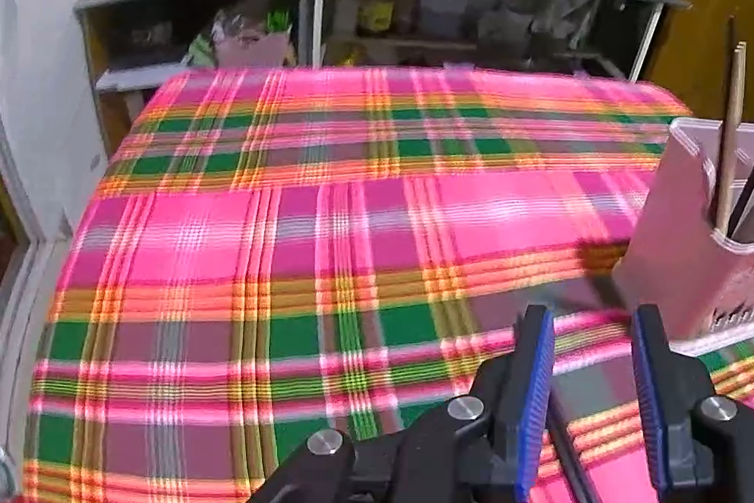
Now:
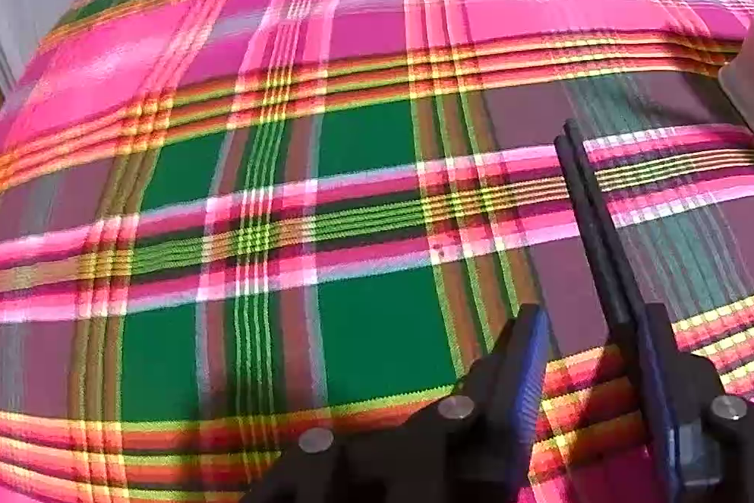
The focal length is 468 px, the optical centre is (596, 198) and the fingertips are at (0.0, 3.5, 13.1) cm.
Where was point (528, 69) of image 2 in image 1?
[493, 281]
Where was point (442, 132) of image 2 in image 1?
[450, 322]
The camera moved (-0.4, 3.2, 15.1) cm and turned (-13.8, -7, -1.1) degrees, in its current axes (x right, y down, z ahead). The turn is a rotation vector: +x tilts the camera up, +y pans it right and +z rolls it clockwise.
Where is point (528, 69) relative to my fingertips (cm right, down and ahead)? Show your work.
Same point in image 1: (493, 281)
Lens distortion: too large to triangulate
Depth by eye ≈ 19.4 cm
Right of the camera ≈ -3.0 cm
Down from the camera ≈ -5.5 cm
Offset = (right, down, depth) - fingertips = (-3.0, -5.5, 19.4) - (0.0, 3.5, 13.1) = (-3.0, -9.0, 6.3) cm
Between the fingers? no
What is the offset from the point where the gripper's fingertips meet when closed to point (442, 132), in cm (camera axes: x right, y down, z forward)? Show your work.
Same point in image 1: (450, 322)
Lens distortion: too large to triangulate
Depth by eye ≈ 16.3 cm
Right of the camera ≈ -5.6 cm
Down from the camera ≈ -2.4 cm
Offset = (right, down, depth) - fingertips = (-5.6, -2.4, 16.3) - (0.0, 3.5, 13.1) = (-5.6, -5.9, 3.2) cm
Between the fingers? no
